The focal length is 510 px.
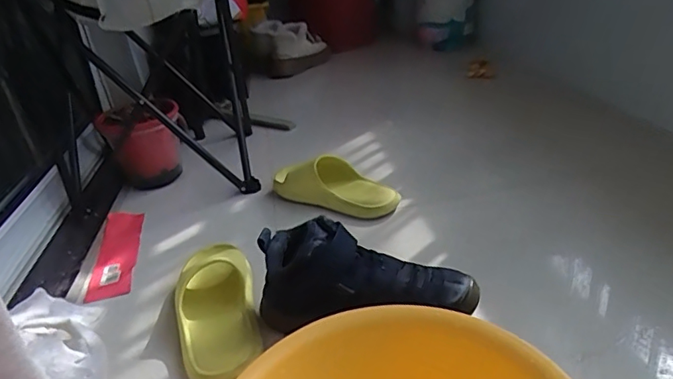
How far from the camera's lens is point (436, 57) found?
6.481ft

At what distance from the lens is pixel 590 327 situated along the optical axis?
158.3cm

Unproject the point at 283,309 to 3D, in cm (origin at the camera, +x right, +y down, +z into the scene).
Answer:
(-6.8, 15.5, 66.5)

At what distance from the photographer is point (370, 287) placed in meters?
0.621

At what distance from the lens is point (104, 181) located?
1212 millimetres

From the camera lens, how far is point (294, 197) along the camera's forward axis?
38.99 inches

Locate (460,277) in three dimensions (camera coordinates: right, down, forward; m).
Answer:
(0.153, 0.108, 0.633)

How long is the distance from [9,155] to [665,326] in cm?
165.1

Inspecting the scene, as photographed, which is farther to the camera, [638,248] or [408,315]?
[638,248]

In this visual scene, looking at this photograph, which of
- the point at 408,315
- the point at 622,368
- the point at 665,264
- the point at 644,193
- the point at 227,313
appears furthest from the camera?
the point at 622,368

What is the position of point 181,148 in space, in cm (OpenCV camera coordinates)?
(-35.8, -9.4, 118.6)

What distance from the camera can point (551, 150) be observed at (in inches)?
52.71

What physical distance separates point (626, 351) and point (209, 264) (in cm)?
135.2

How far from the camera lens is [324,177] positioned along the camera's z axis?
96.2cm

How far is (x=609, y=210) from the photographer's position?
4.286ft

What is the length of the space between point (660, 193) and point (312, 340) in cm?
99.7

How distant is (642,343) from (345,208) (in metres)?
1.101

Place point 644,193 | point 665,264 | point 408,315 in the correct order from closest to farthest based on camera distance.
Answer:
point 408,315, point 644,193, point 665,264

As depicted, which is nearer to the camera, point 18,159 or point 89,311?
point 89,311

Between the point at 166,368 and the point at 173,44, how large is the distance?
3.551 feet

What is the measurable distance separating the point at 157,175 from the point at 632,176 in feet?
3.546

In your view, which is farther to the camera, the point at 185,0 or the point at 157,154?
the point at 157,154

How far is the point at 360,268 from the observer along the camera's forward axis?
61.6 cm
